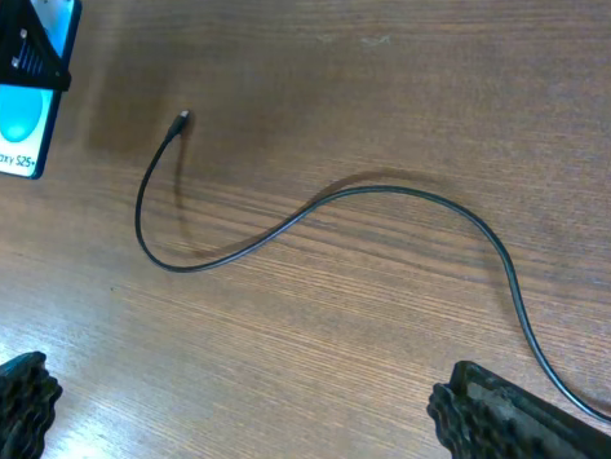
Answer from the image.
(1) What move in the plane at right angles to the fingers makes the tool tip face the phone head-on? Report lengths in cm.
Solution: left 19.3 and up 1.6
